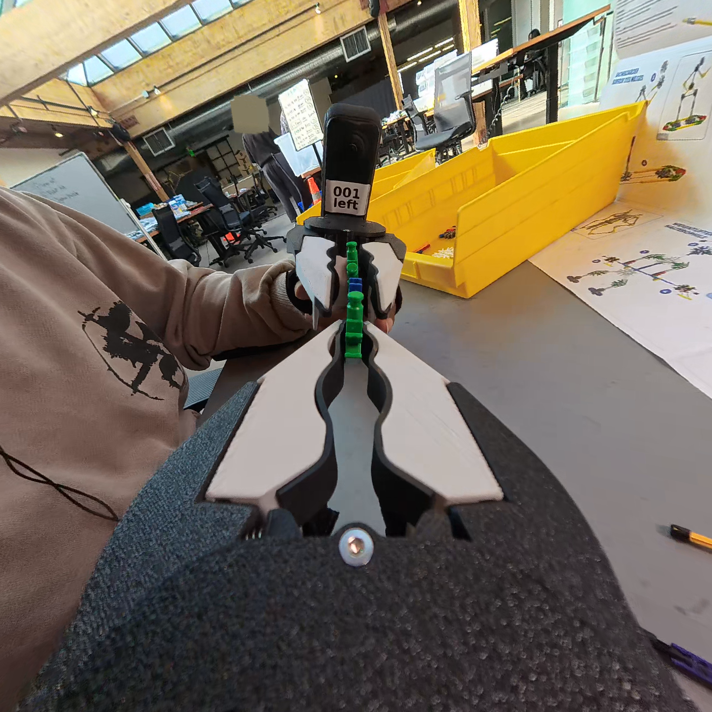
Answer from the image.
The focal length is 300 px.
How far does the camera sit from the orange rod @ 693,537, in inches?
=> 5.0 inches
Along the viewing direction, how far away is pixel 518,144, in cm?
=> 46.4 centimetres
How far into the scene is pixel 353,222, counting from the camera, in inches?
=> 10.6 inches
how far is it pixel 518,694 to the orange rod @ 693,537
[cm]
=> 15.6 centimetres
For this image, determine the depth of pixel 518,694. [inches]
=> 1.5 inches
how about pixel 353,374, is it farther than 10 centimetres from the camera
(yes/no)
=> Yes
